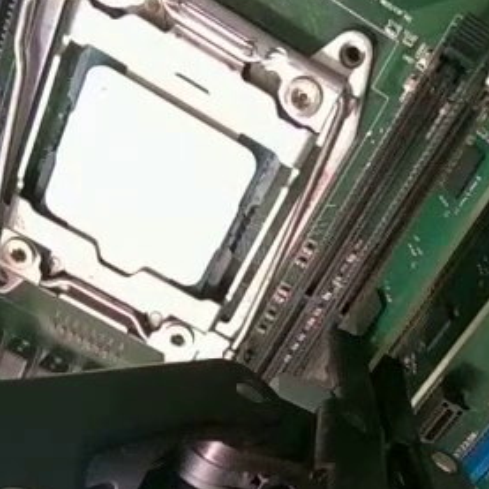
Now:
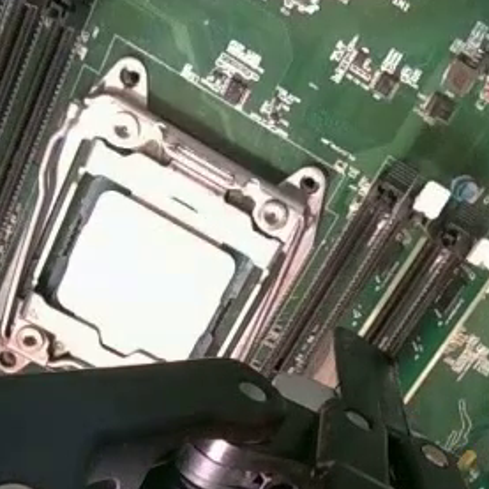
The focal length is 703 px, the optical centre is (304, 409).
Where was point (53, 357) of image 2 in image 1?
[48, 275]
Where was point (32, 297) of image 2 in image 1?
[18, 202]
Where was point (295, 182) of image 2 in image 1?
[333, 52]
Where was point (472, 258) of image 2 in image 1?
out of view
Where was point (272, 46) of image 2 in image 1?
out of view
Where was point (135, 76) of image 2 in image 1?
out of view
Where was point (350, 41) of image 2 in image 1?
out of view
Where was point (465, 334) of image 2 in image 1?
out of view
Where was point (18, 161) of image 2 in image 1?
out of view
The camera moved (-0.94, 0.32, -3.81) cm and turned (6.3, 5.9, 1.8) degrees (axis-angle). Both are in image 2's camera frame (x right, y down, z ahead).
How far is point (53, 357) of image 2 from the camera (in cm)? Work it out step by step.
Same point in image 1: (48, 275)
Lens distortion: small
Corrected for the turn = (48, 275) rotated by (-6.3, -5.9, -1.8) degrees = (-36, 359)
Parallax in x = -36 − 53 = -89 px
Pixels from centre = -36 − 304 = -340 px
Depth = (focal length × move right − pixels from centre × move ahead) / parallax = (703 × (-0.94) − (-340) × (-3.81)) / (-89) = (-660.82 − 1295.4) / (-89) = -1956.22 / (-89) = 22.0 cm
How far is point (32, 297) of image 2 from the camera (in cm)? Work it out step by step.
Same point in image 1: (18, 202)
Lens distortion: small
Corrected for the turn = (18, 202) rotated by (-6.3, -5.9, -1.8) degrees = (-67, 286)
Parallax in x = -67 − 32 = -99 px
Pixels from centre = -67 − 304 = -371 px
Depth = (focal length × move right − pixels from centre × move ahead) / parallax = (703 × (-0.94) − (-371) × (-3.81)) / (-99) = (-660.82 − 1413.51) / (-99) = -2074.33 / (-99) = 21.0 cm
